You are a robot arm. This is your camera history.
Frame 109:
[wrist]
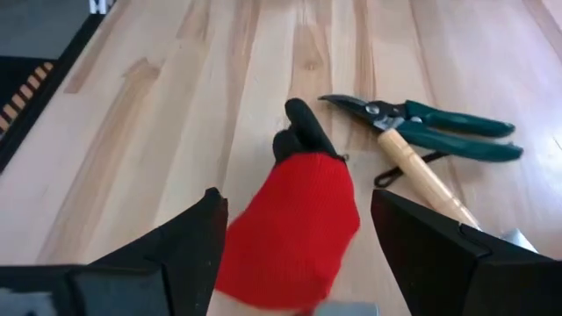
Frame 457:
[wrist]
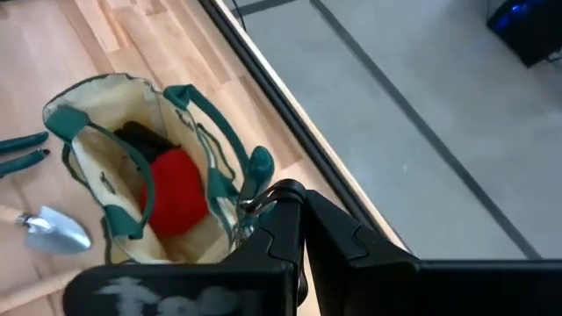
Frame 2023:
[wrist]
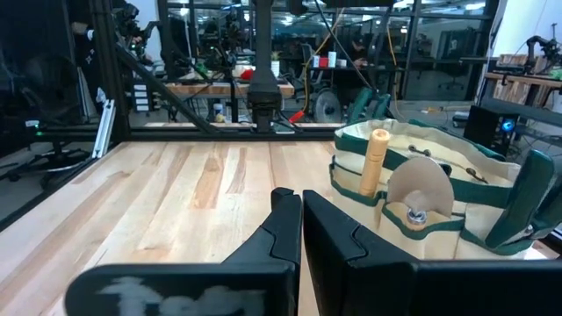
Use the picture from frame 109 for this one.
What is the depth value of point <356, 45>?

That's 313 millimetres.

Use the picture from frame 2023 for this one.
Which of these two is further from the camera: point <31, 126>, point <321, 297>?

Farther: point <31, 126>

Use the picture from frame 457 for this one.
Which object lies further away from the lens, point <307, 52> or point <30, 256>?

I'd go with point <307, 52>.

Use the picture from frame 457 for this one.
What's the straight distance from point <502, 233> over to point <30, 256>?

Just about 1874 millimetres.

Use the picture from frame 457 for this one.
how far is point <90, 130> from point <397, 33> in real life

roughly 2038 millimetres

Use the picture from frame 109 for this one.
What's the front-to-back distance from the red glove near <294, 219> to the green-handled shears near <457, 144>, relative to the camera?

That's about 70 millimetres.

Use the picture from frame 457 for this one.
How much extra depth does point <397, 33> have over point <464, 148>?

251 millimetres, approximately.

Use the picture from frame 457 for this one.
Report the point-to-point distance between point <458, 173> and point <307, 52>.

Just about 1087 millimetres.

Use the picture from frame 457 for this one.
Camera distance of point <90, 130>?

Maybe 268 millimetres.

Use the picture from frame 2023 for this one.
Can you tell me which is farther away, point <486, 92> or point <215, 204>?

Point <486, 92>, by depth.

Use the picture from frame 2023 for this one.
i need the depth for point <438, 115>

It's 4326 millimetres away.

